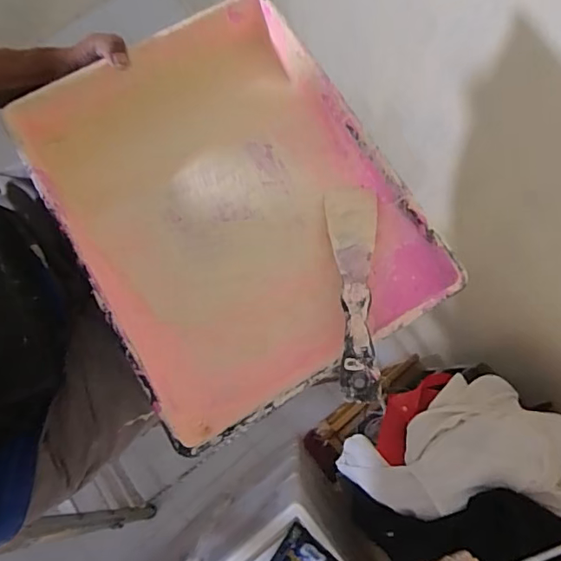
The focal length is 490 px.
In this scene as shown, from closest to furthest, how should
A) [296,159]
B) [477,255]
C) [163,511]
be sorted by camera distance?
[296,159]
[477,255]
[163,511]

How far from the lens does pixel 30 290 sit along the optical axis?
441 mm

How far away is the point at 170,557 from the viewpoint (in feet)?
6.590

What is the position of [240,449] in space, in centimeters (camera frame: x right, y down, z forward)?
(-17.7, 75.1, 221.0)

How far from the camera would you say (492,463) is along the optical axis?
0.815 meters

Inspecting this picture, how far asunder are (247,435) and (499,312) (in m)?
1.415

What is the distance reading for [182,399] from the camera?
1.344 feet

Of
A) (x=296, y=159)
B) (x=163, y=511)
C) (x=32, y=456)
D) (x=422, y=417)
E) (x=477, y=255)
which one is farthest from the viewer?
(x=163, y=511)

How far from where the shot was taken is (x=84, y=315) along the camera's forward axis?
451mm

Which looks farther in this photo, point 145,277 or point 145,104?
point 145,104

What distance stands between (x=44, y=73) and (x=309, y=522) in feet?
3.002

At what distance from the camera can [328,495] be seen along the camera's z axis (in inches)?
72.02

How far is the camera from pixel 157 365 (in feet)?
1.380

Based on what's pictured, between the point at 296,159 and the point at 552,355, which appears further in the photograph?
the point at 552,355

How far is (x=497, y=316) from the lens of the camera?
1.178 metres

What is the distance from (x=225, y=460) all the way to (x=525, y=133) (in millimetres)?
1849

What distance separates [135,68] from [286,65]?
6.27 inches

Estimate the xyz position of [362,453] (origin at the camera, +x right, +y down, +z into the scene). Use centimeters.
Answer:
(18.5, 38.6, 111.2)

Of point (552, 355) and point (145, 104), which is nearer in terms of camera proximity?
point (145, 104)

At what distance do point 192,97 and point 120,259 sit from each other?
0.679 feet

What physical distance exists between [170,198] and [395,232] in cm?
21.8

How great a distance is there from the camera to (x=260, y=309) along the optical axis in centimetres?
44.6

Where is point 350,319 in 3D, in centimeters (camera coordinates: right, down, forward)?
(5.7, 3.1, 39.5)
